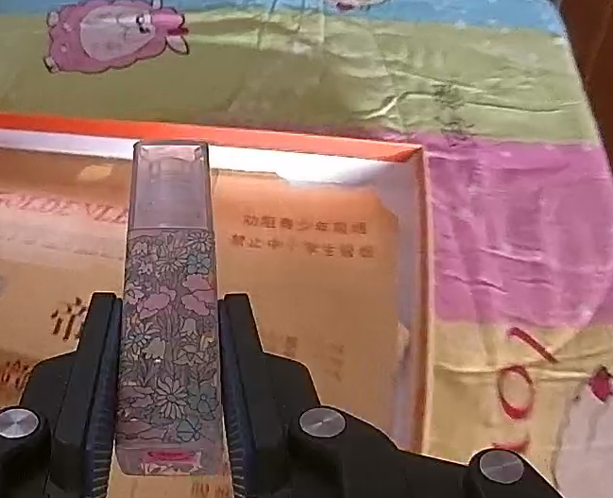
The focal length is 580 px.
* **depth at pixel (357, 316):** 28 cm
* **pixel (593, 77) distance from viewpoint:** 84 cm
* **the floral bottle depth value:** 11 cm
